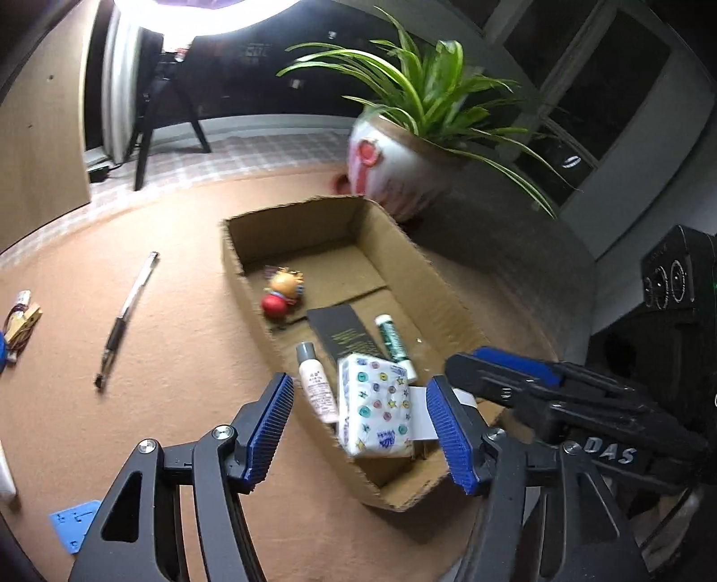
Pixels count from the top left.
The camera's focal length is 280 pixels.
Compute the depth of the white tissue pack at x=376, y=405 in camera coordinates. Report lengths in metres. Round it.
0.20 m
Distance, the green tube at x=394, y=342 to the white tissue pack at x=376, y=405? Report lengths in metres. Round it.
0.08 m
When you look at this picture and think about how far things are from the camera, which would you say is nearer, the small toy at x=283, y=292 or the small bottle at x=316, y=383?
the small bottle
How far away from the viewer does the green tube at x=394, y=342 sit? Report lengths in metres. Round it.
0.26 m
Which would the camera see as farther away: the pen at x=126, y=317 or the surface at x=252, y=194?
the surface at x=252, y=194
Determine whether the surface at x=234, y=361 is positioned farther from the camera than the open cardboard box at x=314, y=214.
no
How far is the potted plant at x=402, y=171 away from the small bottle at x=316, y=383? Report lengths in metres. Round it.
0.24 m
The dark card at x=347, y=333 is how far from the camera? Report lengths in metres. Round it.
0.26 m
